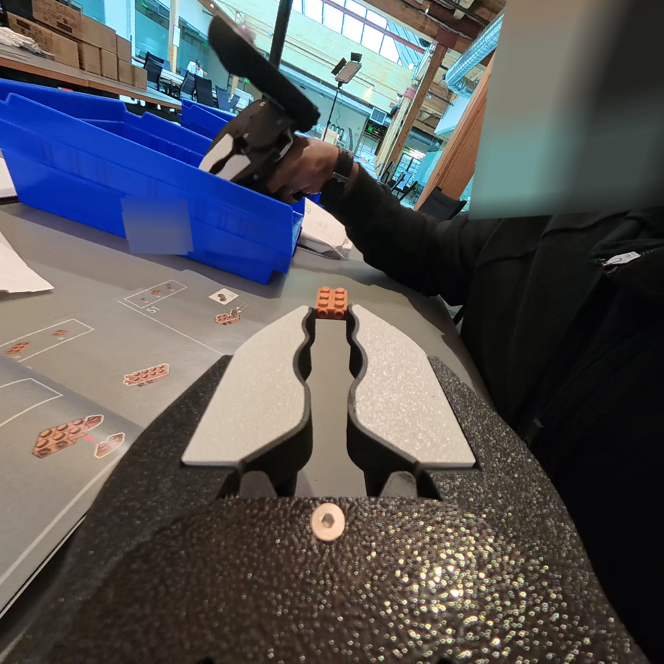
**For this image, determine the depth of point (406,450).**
6.5 cm

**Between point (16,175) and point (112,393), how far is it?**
28.0 cm

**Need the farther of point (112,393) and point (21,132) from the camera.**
point (21,132)

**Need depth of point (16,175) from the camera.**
27.3 cm

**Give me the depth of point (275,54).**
115.8 cm

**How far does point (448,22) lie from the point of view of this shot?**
413.0 cm

